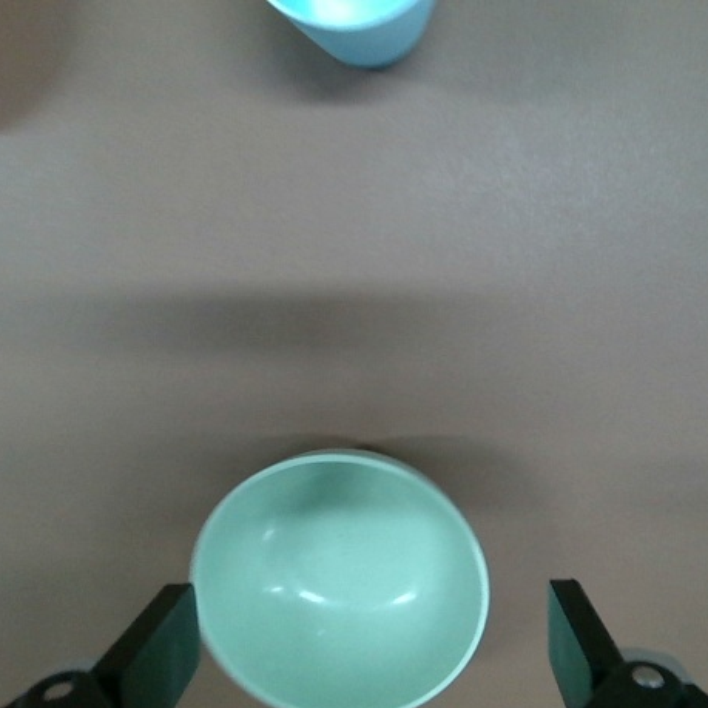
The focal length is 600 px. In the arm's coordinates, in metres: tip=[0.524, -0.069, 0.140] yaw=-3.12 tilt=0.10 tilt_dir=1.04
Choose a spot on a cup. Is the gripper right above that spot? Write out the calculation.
Cup: at (357, 30)
Where the gripper would land: (404, 434)
Offset right in the image ≈ -0.008 m
Offset up in the image ≈ 0.166 m
Image right, in the arm's axes = (cos(yaw), sin(yaw)) = (cos(-3.12), sin(-3.12)) = (-1.000, -0.022)
Image up, in the arm's axes = (-sin(yaw), cos(yaw)) = (0.022, -1.000)
Move = offset right × image right + offset up × image up = -0.008 × (-1.000, -0.022) + 0.166 × (0.022, -1.000) = (0.012, -0.166) m
Goal = tip + move = (0.524, -0.069) + (0.012, -0.166) = (0.536, -0.235) m
Length of the move = √(0.012² + (-0.166)²) = 0.166 m
Lined up (within 0.02 m)? 0.166 ≥ 0.02, so no
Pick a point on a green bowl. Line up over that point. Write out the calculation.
Green bowl: at (337, 583)
Where the gripper would land: (404, 434)
Offset right in the image ≈ -0.037 m
Offset up in the image ≈ -0.081 m
Image right, in the arm's axes = (cos(yaw), sin(yaw)) = (cos(-3.12), sin(-3.12)) = (-1.000, -0.022)
Image up, in the arm's axes = (-sin(yaw), cos(yaw)) = (0.022, -1.000)
Move = offset right × image right + offset up × image up = -0.037 × (-1.000, -0.022) + (-0.081) × (0.022, -1.000) = (0.035, 0.082) m
Goal = tip + move = (0.524, -0.069) + (0.035, 0.082) = (0.559, 0.013) m
Length of the move = √(0.035² + 0.082²) = 0.089 m
Lined up already (within 0.02 m)? 0.089 ≥ 0.02, so no
